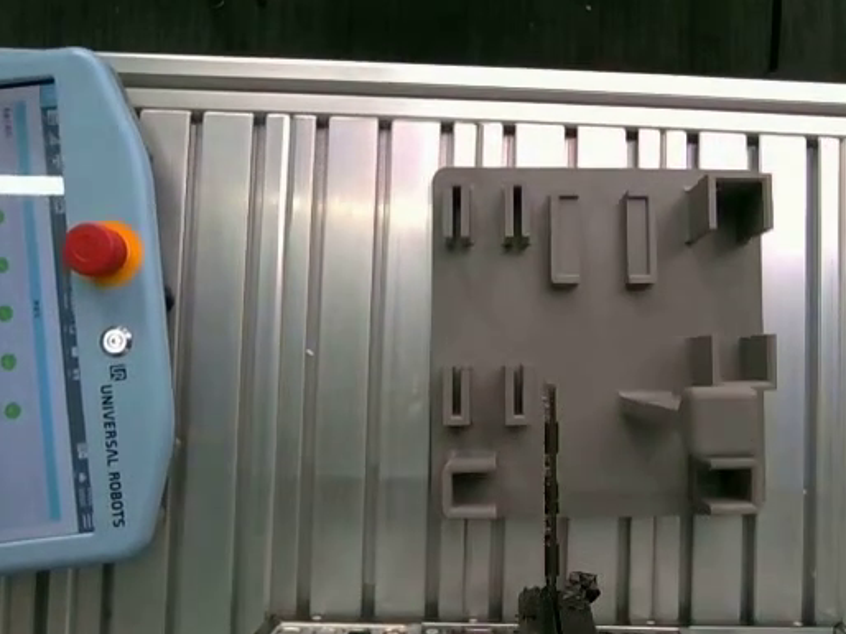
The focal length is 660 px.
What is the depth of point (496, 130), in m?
0.416
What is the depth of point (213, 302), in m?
0.404
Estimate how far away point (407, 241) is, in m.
0.410
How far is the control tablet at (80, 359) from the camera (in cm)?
37.2
